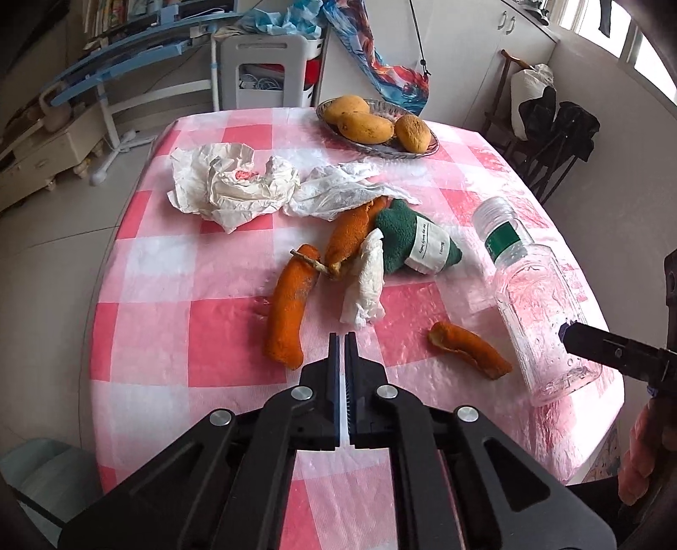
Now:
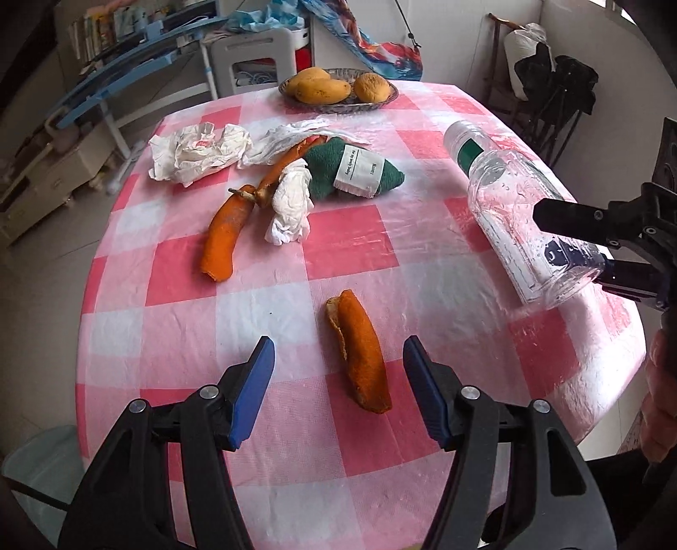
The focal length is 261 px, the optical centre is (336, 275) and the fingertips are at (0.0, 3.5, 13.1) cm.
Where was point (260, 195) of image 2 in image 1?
[335, 268]
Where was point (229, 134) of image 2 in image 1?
[278, 170]
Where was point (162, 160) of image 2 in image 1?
[184, 181]
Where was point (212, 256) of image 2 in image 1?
[284, 339]
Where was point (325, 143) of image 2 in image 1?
[392, 207]
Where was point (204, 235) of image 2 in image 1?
[258, 303]
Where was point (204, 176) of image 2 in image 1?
[248, 221]
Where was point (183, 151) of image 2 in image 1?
[222, 183]
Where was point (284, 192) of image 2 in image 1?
[371, 275]
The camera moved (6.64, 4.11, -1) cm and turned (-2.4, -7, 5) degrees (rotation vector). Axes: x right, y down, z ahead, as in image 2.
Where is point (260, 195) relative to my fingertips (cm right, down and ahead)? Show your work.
In image 1: (335, 268)
Lens distortion: small
With the camera's turn undone = (335, 268) rotated by (2.4, 7, -5) degrees = (366, 256)
Parallax in x = 366 - 260 = 106 px
Pixels from centre = 366 - 336 = 30 px
Depth = (focal length × move right - pixels from centre × move ahead) / parallax = (261 × 6.64 - 30 × (-1)) / 106 = (1733.04 - (-30)) / 106 = 1763.04 / 106 = 16.6 cm
Right of the camera ≈ -5.2 cm
Down from the camera ≈ -5.4 cm
Offset = (right, down, depth) - fingertips = (-5.2, -5.4, 16.6) - (0.0, 3.5, 13.1) = (-5.2, -8.9, 3.5) cm
If I closed now, would that point be between the fingertips? no
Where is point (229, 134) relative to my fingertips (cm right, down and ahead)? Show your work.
In image 1: (278, 170)
Lens distortion: too large to triangulate
Depth by eye ≈ 19.2 cm
Right of the camera ≈ -9.5 cm
Down from the camera ≈ -12.4 cm
Offset = (right, down, depth) - fingertips = (-9.5, -12.4, 19.2) - (0.0, 3.5, 13.1) = (-9.5, -15.9, 6.1) cm
If I closed now, would that point be between the fingertips? no
